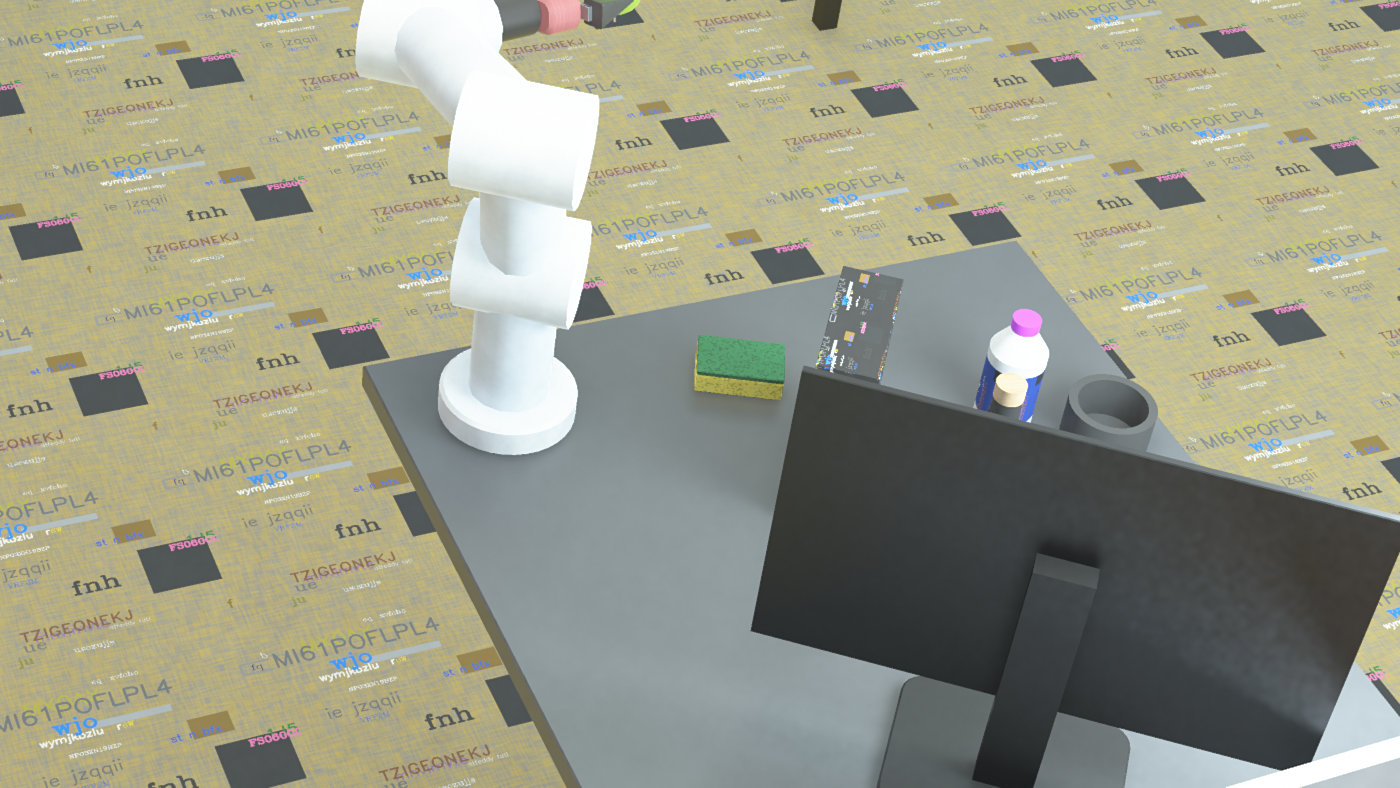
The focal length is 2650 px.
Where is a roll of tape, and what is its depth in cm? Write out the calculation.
Position in the image: (1113, 404)
Edges: (1068, 397), (1155, 419)
Apparent size = sqrt((1155 - 1068)^2 + (419 - 397)^2) = 90 px
Physical size: about 9.7 cm
Depth = focal length * physical size / apparent size = 2650 * 9.7 / 90 = 285.6 cm
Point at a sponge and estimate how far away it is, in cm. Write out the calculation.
Position in the image: (739, 367)
Edges: (695, 362), (784, 372)
Apparent size = sqrt((784 - 695)^2 + (372 - 362)^2) = 90 px
Physical size: about 9.3 cm
Depth = focal length * physical size / apparent size = 2650 * 9.3 / 90 = 273.8 cm
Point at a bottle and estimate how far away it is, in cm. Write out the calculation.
Position in the image: (1017, 358)
Edges: (987, 355), (1044, 370)
Apparent size = sqrt((1044 - 987)^2 + (370 - 355)^2) = 59 px
Physical size: about 6.1 cm
Depth = focal length * physical size / apparent size = 2650 * 6.1 / 59 = 274.0 cm
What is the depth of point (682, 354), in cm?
282.8
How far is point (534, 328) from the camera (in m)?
2.607
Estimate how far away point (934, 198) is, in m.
4.635
